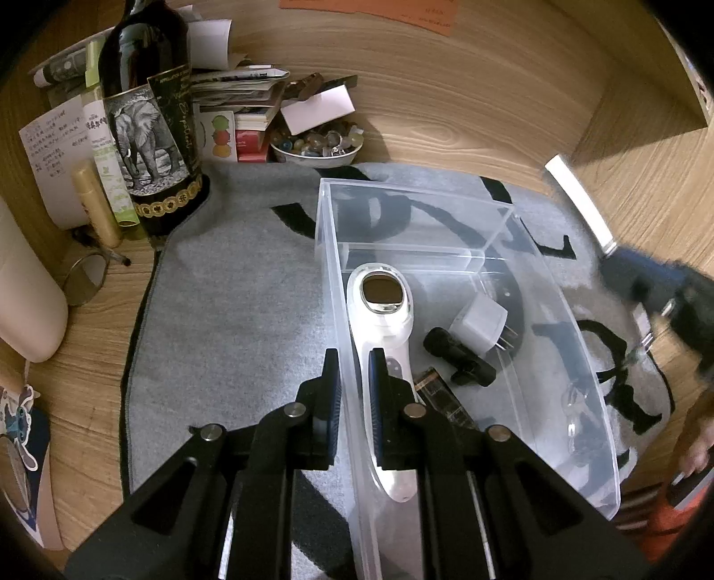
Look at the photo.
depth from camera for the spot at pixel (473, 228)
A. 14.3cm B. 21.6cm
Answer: B
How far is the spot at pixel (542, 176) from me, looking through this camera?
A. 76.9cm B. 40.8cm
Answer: B
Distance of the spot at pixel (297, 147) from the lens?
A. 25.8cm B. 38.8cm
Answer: A
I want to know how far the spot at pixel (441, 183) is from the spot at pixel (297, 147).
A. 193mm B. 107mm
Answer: A
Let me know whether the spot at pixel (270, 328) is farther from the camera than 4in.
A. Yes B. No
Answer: A
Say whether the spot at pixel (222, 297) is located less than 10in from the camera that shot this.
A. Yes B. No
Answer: A
